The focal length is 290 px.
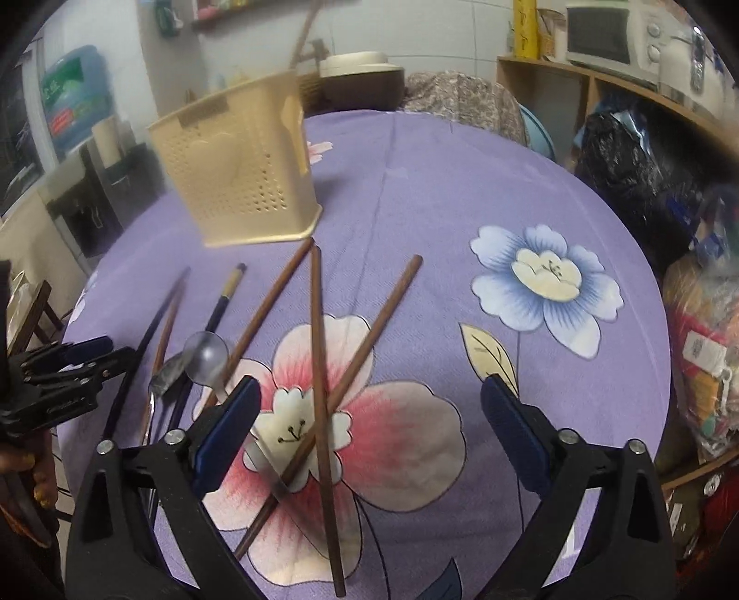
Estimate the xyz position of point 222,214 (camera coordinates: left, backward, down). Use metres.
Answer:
(0.144, -0.243, -0.081)

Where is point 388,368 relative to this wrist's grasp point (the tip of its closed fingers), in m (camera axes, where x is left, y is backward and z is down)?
(-0.009, -0.034, 0.005)

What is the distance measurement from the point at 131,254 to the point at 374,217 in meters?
0.356

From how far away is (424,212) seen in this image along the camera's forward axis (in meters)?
0.265

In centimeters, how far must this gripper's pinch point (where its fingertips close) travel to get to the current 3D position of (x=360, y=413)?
3.2

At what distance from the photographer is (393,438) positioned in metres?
0.135

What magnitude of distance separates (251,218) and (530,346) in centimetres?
25.4

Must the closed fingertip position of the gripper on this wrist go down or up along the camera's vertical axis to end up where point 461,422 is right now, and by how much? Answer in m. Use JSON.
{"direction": "down", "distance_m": 0.030}

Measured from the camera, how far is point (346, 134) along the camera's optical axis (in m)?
0.466

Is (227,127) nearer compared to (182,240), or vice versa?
(227,127)

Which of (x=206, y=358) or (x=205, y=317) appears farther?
(x=205, y=317)

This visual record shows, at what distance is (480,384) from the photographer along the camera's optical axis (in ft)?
0.487

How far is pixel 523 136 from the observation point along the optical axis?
677 millimetres

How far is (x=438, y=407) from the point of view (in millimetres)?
143

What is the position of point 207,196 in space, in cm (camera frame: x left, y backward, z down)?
(15.4, -22.5, -9.6)

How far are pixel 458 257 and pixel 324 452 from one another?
0.171 m

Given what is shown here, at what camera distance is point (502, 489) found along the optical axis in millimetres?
106

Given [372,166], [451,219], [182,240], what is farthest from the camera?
[372,166]

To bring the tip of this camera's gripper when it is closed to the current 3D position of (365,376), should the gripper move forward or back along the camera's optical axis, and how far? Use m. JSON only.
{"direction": "forward", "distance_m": 0.032}

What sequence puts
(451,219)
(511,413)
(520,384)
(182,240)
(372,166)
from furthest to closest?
(372,166) → (182,240) → (451,219) → (520,384) → (511,413)

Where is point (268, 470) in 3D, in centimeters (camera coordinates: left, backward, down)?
(5.5, -12.6, 9.4)

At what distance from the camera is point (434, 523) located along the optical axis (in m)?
0.101

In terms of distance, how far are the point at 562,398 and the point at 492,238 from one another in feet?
0.486

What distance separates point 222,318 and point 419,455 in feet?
0.566

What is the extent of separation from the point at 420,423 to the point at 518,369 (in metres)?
0.067

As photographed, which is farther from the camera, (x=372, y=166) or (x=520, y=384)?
(x=372, y=166)

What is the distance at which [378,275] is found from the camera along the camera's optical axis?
0.705 ft
